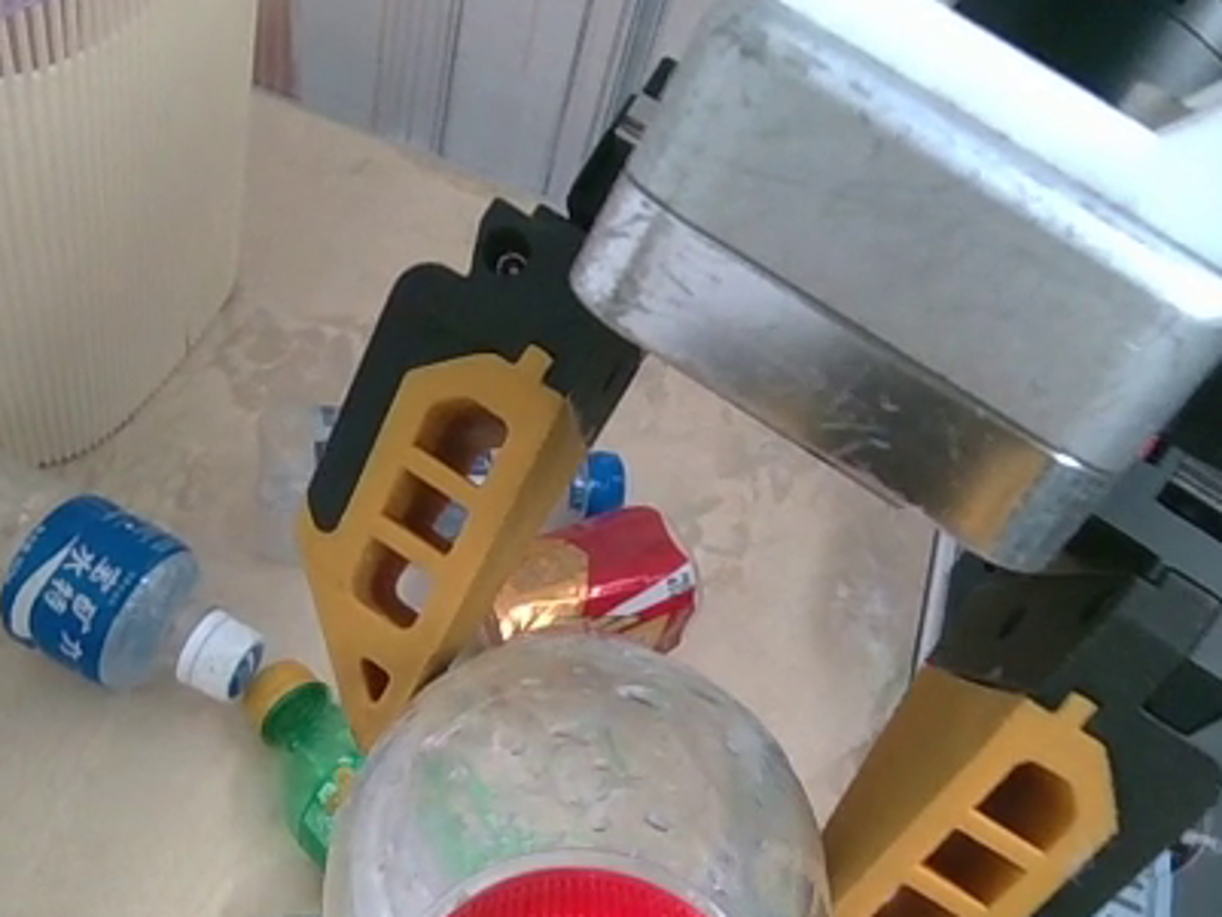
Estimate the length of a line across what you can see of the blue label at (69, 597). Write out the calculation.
Physical span ≈ 6.0 cm
Opposite edges: (37, 647), (127, 513)
Span in the image = √((127 - 37)² + (647 - 513)²) = 161 px
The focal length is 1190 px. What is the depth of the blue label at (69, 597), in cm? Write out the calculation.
Depth = focal length · physical span / span in the image = 1190 · 6.0 / 161 = 44.3 cm
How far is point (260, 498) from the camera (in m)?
0.54
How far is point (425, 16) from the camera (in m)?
0.71
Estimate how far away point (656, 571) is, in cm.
49.2
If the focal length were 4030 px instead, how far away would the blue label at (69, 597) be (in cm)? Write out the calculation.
Depth = focal length · physical span / span in the image = 4030 · 6.0 / 161 = 150.2 cm
